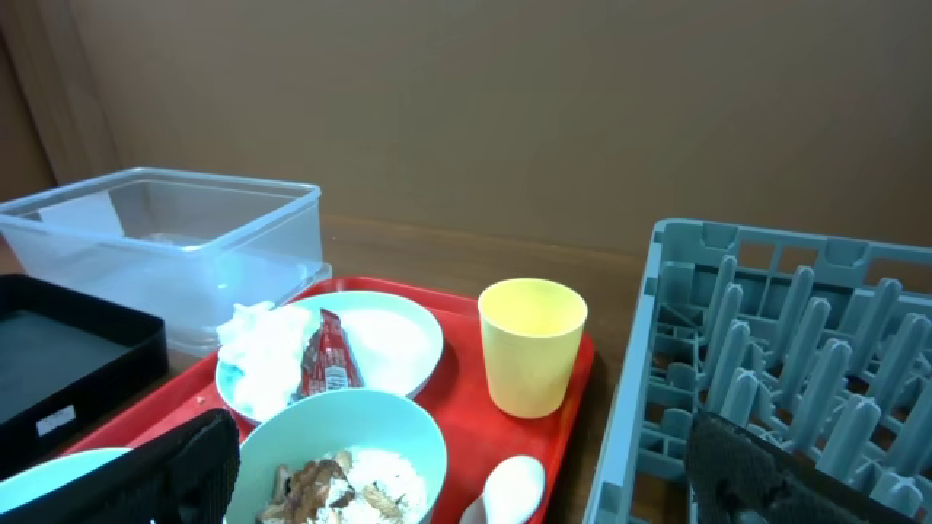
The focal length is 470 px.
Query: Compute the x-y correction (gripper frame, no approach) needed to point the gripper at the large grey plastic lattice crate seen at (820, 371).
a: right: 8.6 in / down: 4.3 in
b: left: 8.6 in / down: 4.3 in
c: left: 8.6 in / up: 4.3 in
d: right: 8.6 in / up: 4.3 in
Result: a
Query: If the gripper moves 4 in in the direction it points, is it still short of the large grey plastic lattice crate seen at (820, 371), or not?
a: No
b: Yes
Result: b
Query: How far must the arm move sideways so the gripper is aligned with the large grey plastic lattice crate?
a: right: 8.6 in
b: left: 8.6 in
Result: a
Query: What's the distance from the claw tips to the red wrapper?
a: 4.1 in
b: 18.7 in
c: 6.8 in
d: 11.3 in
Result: d
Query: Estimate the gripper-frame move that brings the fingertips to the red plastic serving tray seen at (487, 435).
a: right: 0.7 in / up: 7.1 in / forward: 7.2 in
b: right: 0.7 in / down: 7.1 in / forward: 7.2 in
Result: b
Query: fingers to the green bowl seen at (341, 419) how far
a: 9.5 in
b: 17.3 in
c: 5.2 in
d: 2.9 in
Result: a
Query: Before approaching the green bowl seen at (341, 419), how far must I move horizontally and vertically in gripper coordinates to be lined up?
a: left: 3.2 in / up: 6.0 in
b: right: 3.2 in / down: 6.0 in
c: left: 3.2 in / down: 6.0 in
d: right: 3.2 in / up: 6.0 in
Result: c
